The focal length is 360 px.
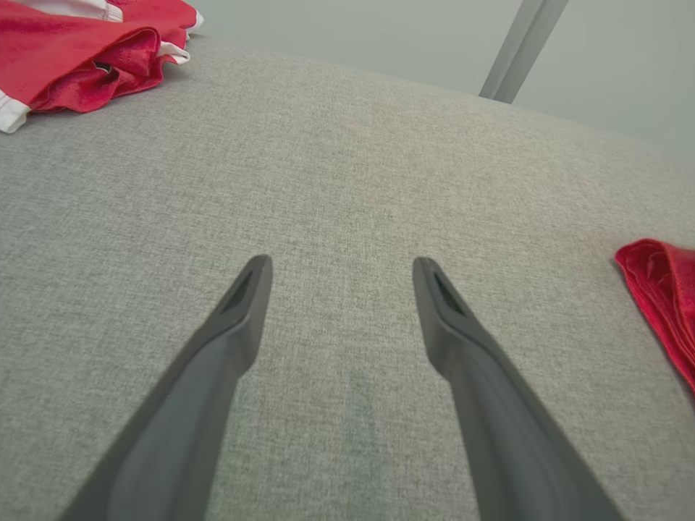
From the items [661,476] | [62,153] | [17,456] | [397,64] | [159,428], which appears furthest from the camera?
[397,64]

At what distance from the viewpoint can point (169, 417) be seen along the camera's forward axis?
2.44 inches

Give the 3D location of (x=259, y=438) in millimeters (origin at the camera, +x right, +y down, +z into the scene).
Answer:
(-31, 63, 124)

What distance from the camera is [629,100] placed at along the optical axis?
0.673 metres

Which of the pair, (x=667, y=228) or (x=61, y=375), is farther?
(x=667, y=228)

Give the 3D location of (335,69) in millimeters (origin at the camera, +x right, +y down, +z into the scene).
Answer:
(-12, -198, 354)

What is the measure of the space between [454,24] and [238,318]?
697mm

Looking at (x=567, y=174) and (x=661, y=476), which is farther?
(x=567, y=174)

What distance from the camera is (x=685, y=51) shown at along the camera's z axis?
0.603 metres

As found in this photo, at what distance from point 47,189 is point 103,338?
0.096m

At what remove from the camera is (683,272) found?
0.187 metres

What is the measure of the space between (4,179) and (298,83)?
22.1cm

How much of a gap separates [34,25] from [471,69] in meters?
0.652

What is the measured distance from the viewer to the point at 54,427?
0.112m

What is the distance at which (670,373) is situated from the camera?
6.99 inches

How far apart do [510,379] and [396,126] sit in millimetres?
247

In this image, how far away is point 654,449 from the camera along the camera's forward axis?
0.154m

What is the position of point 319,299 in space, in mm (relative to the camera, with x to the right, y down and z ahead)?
(-12, 17, 161)

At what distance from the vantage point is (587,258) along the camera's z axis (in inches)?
8.57

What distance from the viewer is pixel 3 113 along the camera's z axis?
182mm

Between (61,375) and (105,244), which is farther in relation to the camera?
(105,244)

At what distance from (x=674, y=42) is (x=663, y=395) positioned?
0.746 m

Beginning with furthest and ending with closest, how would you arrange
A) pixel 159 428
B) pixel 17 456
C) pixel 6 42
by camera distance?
pixel 6 42, pixel 17 456, pixel 159 428
